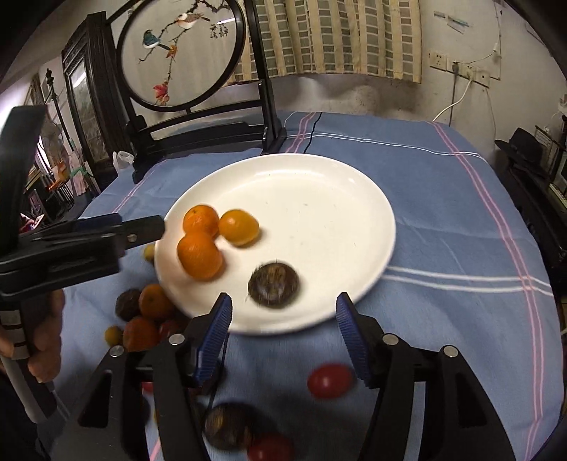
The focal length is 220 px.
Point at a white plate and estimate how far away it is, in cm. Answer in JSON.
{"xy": [319, 213], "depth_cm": 24.9}
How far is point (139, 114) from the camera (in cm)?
108.0
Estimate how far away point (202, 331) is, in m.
0.08
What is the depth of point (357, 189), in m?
0.25
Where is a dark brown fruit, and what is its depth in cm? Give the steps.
Location: (273, 283)
Edge pixels: (251, 277), (298, 292)
Size in the image = sqrt((298 - 251)^2 + (292 - 277)^2) = 49 px
Physical size: about 4.1 cm
Depth = focal length * physical size / size in the image = 220 * 4.1 / 49 = 18.4 cm
